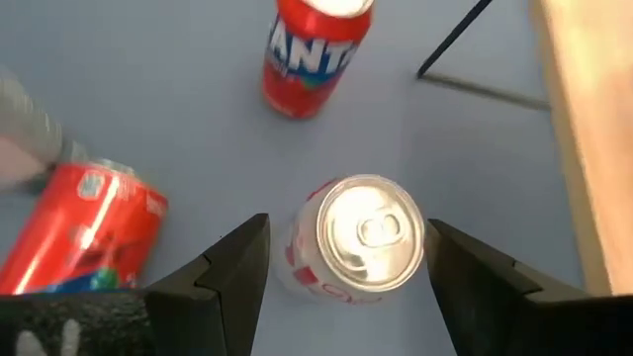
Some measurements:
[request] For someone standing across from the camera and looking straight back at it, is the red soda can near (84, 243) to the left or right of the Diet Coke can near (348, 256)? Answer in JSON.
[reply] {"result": "right"}
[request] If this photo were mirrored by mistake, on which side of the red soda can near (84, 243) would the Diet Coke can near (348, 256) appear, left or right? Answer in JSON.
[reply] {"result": "left"}
